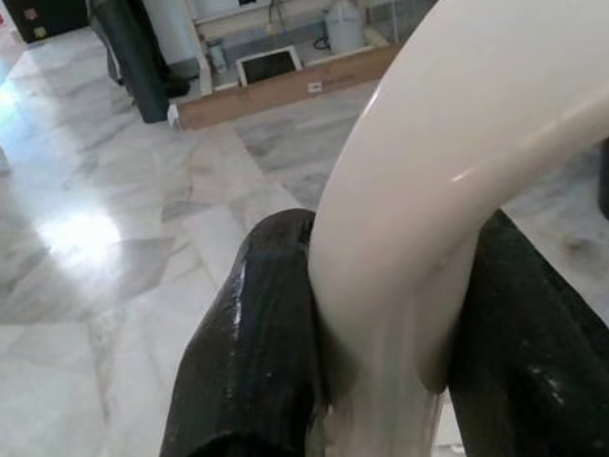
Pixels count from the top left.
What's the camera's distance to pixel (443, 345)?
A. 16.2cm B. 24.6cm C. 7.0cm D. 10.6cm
C. 7.0cm
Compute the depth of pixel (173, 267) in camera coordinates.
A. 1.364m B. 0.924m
A. 1.364m
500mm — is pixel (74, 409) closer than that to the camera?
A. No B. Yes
A. No
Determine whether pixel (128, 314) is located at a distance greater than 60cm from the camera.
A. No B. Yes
B. Yes
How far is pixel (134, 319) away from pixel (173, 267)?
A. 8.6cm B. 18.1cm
B. 18.1cm
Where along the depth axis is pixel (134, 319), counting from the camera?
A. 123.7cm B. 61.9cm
A. 123.7cm
